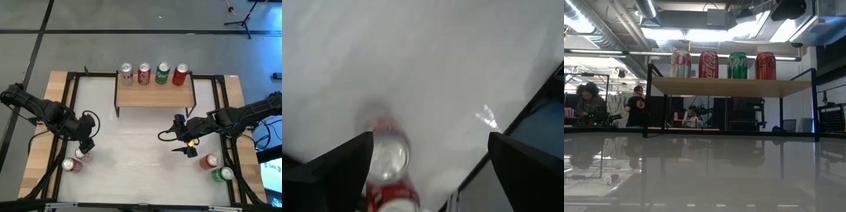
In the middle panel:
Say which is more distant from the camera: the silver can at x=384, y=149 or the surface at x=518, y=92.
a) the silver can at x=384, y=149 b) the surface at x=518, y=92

b)

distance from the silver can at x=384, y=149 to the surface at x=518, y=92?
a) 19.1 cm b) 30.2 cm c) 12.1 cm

b)

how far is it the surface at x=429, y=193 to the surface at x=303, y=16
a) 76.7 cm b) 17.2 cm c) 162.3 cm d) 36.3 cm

d)

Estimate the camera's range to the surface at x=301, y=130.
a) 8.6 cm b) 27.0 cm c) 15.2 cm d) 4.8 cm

b)

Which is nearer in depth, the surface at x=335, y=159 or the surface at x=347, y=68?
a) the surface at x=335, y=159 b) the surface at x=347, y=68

a)

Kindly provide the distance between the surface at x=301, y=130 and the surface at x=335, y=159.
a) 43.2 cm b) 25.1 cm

b)

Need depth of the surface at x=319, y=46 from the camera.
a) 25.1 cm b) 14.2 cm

a)

